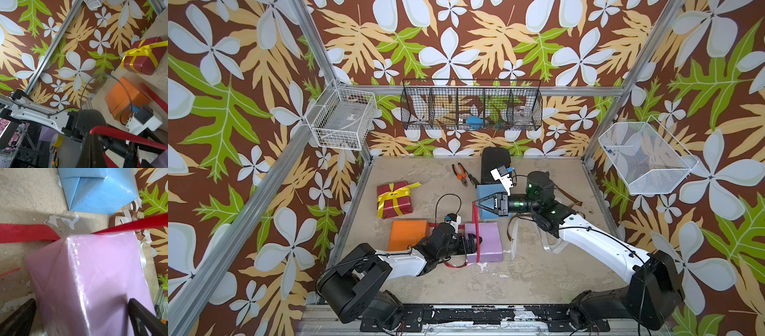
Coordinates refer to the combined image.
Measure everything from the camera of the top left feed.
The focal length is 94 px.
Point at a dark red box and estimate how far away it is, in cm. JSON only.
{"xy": [145, 64], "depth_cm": 37.9}
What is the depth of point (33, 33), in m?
0.52
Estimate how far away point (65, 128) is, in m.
0.27
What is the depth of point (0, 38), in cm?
49.9
